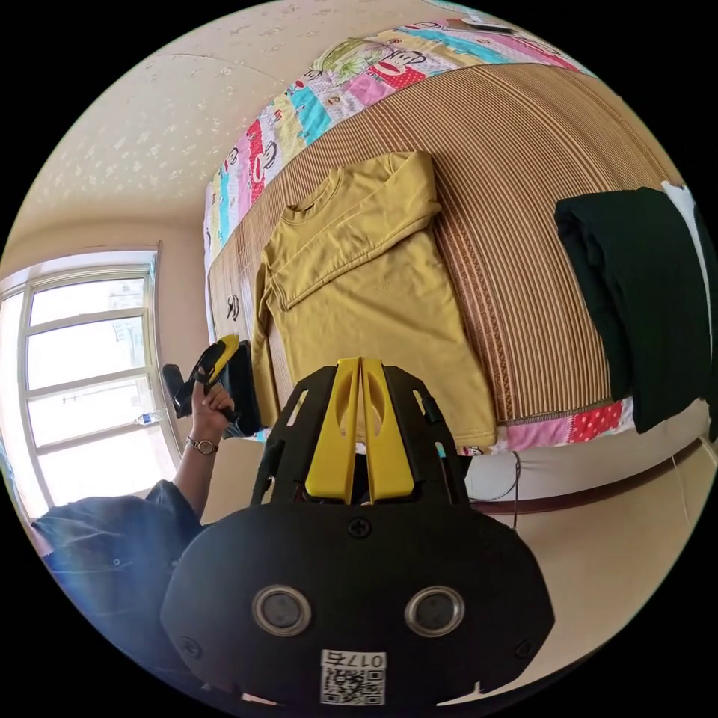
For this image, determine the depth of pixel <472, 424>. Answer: The z-distance from the camera to pixel <472, 424> is 325 millimeters.
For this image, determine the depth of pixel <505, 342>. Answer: The z-distance from the camera to pixel <505, 342> is 281 millimeters.
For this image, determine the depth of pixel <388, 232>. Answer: The z-distance from the camera to pixel <388, 232> is 346 millimeters.
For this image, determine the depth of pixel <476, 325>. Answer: The z-distance from the camera to pixel <476, 325> is 305 millimeters.
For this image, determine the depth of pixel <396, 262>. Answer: The z-distance from the camera to pixel <396, 262> is 358 millimeters.
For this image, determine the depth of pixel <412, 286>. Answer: The z-distance from the camera to pixel <412, 286> is 350 millimeters.
